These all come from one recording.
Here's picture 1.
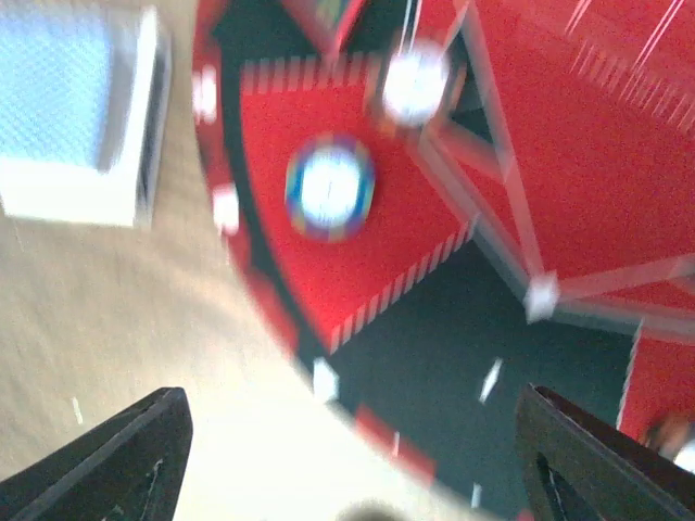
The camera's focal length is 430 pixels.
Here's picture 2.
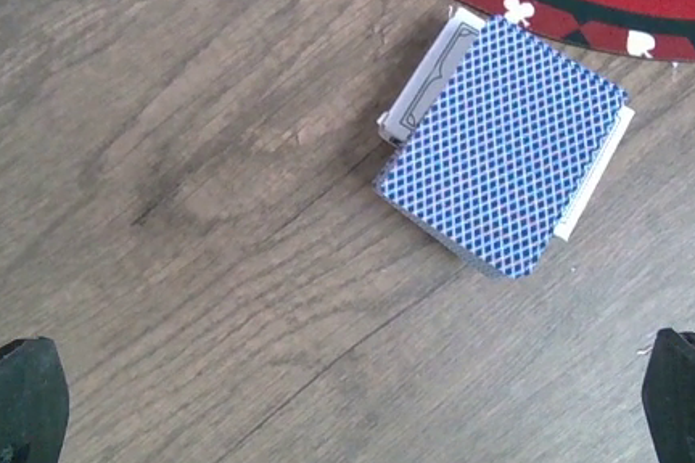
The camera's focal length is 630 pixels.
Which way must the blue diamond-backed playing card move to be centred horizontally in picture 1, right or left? Right
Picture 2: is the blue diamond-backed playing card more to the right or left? Right
